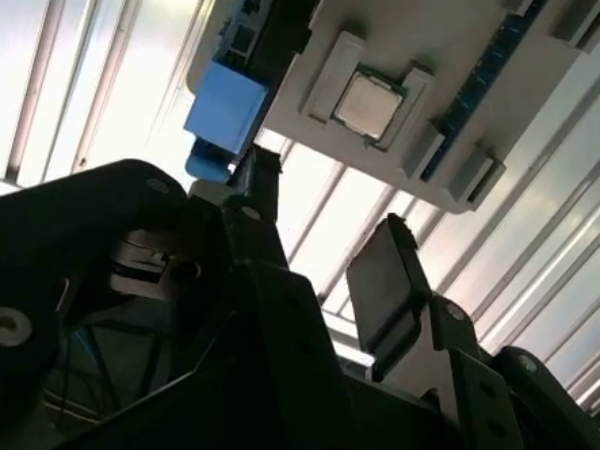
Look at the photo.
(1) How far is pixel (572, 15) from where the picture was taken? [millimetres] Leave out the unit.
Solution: 309
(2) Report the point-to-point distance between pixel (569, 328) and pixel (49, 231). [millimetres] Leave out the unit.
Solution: 445
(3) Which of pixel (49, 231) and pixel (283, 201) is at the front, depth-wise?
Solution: pixel (49, 231)
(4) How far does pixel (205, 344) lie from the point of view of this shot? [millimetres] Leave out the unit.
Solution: 97
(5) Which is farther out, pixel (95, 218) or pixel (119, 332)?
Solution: pixel (119, 332)
